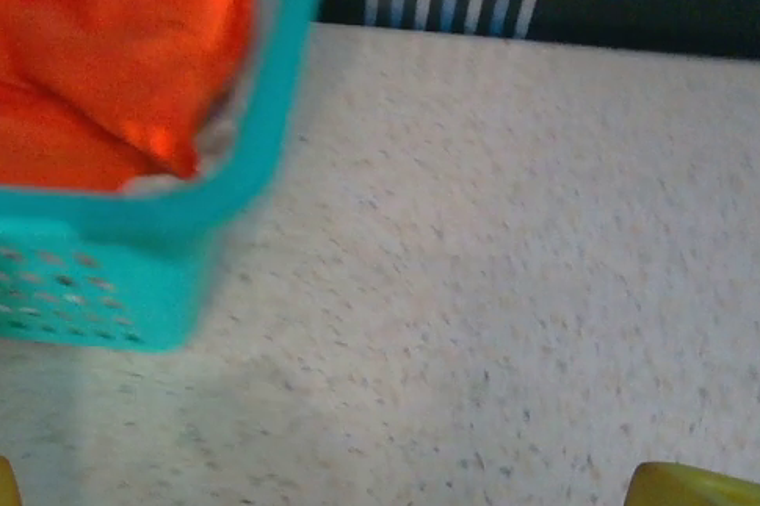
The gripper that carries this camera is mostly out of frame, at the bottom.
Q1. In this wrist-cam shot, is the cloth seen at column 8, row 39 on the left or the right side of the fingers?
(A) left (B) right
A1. (A)

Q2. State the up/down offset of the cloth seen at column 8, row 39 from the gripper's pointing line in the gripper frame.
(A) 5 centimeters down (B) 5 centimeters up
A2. (B)

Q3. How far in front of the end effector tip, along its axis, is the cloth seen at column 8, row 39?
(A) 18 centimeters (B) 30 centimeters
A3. (A)

